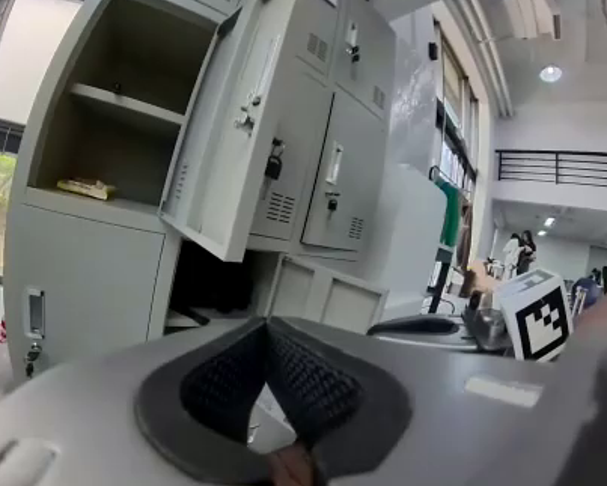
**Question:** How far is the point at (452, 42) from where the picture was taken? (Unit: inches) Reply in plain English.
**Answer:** The point at (452, 42) lies at roughly 122.9 inches from the camera.

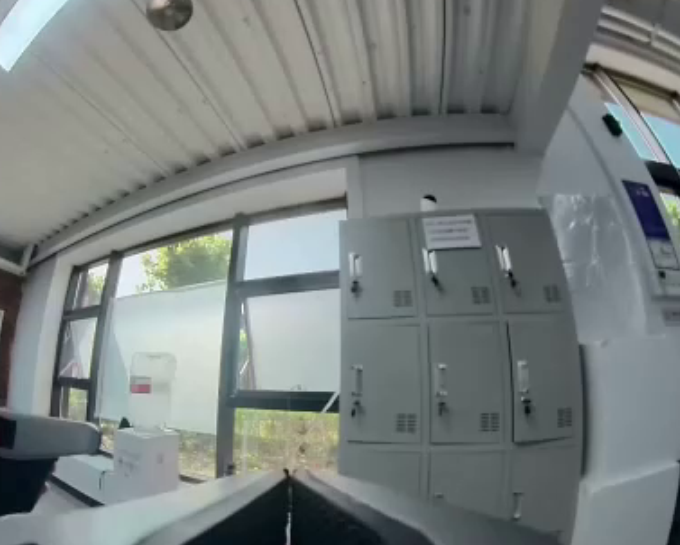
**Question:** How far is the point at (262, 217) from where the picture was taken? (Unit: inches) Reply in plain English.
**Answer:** The point at (262, 217) lies at roughly 90.3 inches from the camera.

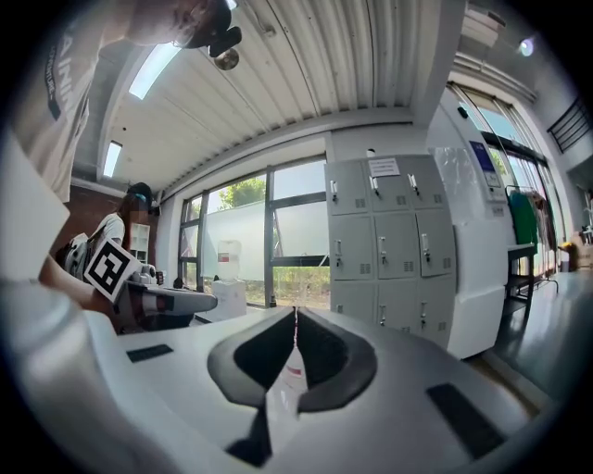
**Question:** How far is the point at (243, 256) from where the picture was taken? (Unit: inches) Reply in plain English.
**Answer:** The point at (243, 256) lies at roughly 84.1 inches from the camera.

